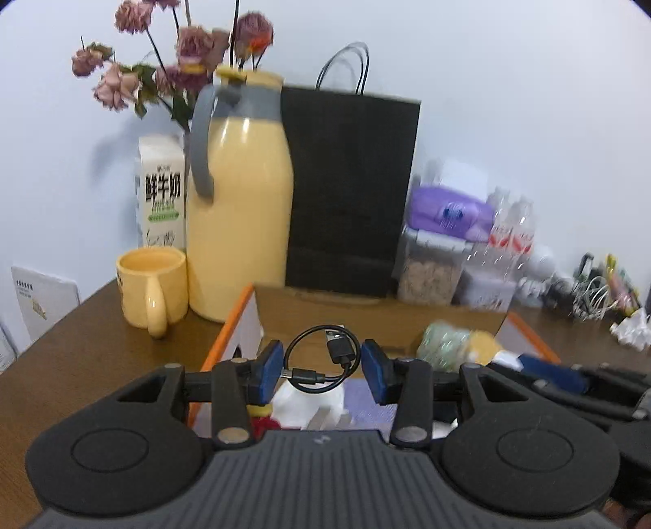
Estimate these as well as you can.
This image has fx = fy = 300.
<question>Is pixel [563, 383] less than 100 millimeters from the camera?</question>
<answer>no</answer>
<question>Is pixel [316, 486] less than 60 millimeters from the camera?</question>
<answer>yes</answer>
<question>Is pixel [161, 352] less than 700 millimeters from the camera?</question>
<answer>yes</answer>
<question>Is pixel [459, 175] less than 300 millimeters from the camera?</question>
<answer>no</answer>
